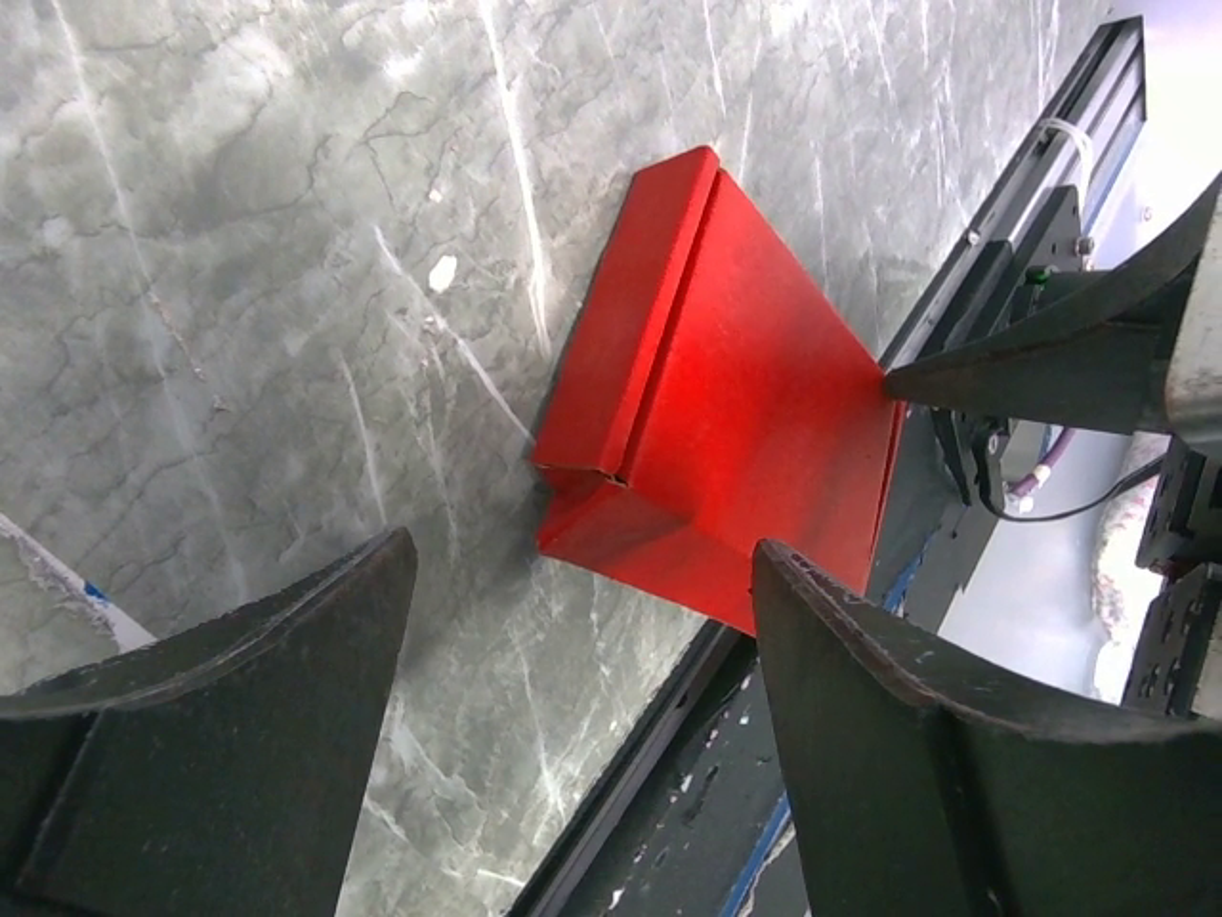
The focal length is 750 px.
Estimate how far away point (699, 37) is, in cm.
19.9
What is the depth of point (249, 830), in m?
0.084
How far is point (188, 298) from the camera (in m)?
0.121
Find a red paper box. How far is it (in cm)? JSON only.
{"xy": [722, 419], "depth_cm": 17.8}
